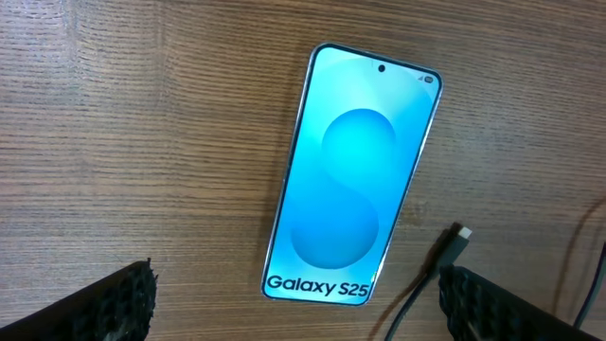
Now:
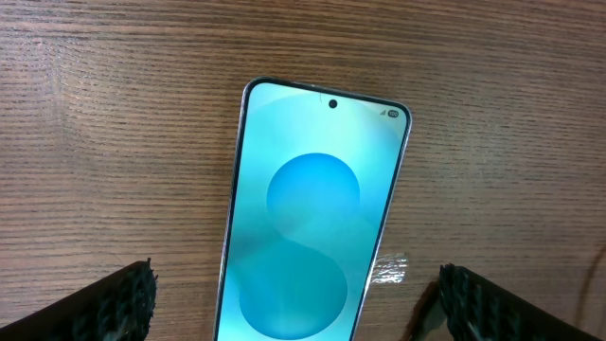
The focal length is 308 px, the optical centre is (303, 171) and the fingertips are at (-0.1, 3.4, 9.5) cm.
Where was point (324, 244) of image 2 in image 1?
[364, 189]
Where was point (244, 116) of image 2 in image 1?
[310, 74]
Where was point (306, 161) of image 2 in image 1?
[356, 115]
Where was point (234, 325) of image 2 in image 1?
[284, 253]
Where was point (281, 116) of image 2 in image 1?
[340, 76]
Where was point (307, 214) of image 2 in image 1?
[353, 162]
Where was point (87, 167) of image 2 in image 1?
[177, 111]
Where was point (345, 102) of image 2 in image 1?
[391, 68]
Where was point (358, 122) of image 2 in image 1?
[400, 85]
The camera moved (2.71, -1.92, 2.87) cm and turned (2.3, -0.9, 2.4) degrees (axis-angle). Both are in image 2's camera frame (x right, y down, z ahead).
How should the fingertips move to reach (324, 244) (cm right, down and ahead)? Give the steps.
In image 1: (364, 189)
Lens distortion: small
Corrected for the turn = (364, 189) rotated by (-2.3, 0.9, -2.4) degrees = (370, 199)
Parallax in x = 370 - 324 = 46 px
Pixels from centre = 370 - 303 = 67 px
Depth = (focal length * move right - pixels from centre * move ahead) / parallax = (308 * 2.71 - 67 * 2.87) / 46 = (834.68 - 192.29) / 46 = 642.39 / 46 = 14.0 cm
Right of the camera = (x - centre x) * depth / focal length = (324 - 303) * 14.0 / 308 = 1.0 cm
Down from the camera = (y - centre y) * depth / focal length = (244 - 171) * 14.0 / 308 = 3.3 cm
From the fingertips = (right, down, depth) - fingertips = (1.0, 3.3, 14.0) - (-0.1, 3.4, 9.5) = (1.1, -0.1, 4.5) cm
If I closed now, would that point be between the fingertips? no
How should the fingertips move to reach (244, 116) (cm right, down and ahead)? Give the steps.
In image 1: (310, 74)
Lens distortion: small
Corrected for the turn = (310, 74) rotated by (-2.3, 0.9, -2.4) degrees = (311, 87)
Parallax in x = 311 - 244 = 67 px
Pixels from centre = 311 - 303 = 8 px
Depth = (focal length * move right - pixels from centre * move ahead) / parallax = (308 * 2.71 - 8 * 2.87) / 67 = (834.68 - 22.96) / 67 = 811.72 / 67 = 12.1 cm
Right of the camera = (x - centre x) * depth / focal length = (244 - 303) * 12.1 / 308 = -2.3 cm
Down from the camera = (y - centre y) * depth / focal length = (116 - 171) * 12.1 / 308 = -2.2 cm
From the fingertips = (right, down, depth) - fingertips = (-2.3, -2.2, 12.1) - (-0.1, 3.4, 9.5) = (-2.2, -5.6, 2.6) cm
If I closed now, would that point be between the fingertips? no
